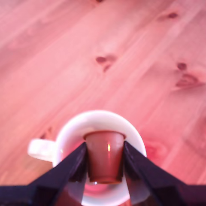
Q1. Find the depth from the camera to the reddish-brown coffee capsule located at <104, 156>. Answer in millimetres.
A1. about 110 mm

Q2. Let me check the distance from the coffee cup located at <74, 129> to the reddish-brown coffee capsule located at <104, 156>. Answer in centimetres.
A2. about 7.5 cm

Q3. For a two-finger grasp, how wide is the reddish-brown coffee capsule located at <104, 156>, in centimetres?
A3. about 2.1 cm

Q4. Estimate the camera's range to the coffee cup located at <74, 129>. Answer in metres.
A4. about 0.181 m

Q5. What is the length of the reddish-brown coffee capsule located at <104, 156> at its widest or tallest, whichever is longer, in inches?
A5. about 1.2 in

